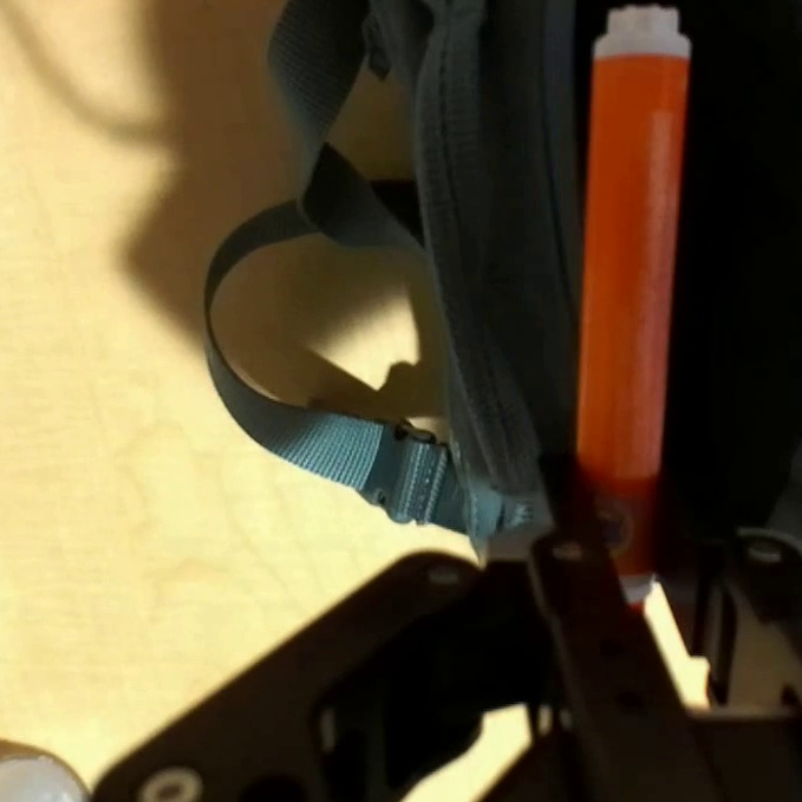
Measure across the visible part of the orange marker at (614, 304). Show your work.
True size ~ 1.5 cm
Opposite edges: (583, 302), (670, 308)
Apparent size = sqrt((670 - 583)**2 + (308 - 302)**2) = 87 px
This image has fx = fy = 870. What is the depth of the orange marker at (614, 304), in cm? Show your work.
Depth = focal length * true size / apparent size = 870 * 1.5 / 87 = 15.0 cm
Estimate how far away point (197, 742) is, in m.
0.089
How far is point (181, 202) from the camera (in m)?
0.334
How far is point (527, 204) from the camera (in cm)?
17.7
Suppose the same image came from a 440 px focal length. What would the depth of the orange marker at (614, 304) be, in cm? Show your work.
Depth = focal length * true size / apparent size = 440 * 1.5 / 87 = 7.6 cm
